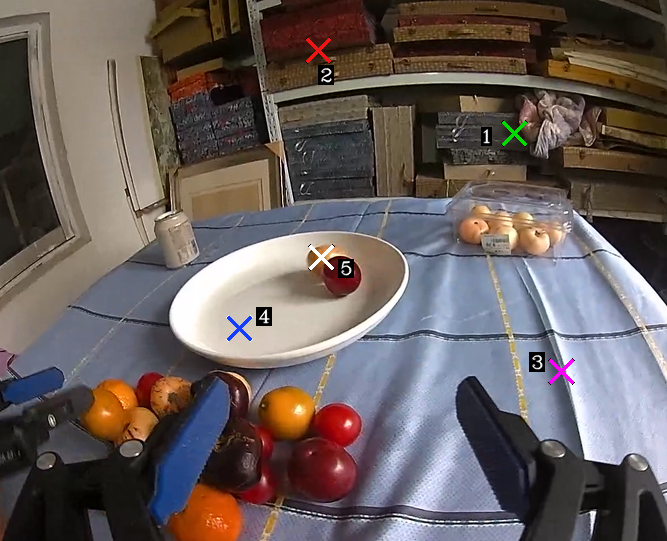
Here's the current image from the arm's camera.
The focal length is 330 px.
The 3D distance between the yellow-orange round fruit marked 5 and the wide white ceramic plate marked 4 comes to 11.9 cm.
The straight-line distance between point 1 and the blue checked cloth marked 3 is 121.3 cm.
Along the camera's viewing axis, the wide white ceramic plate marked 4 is 32.8 cm out.
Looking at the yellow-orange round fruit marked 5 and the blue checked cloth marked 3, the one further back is the yellow-orange round fruit.
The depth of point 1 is 109.4 cm.
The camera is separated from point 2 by 109.6 cm.
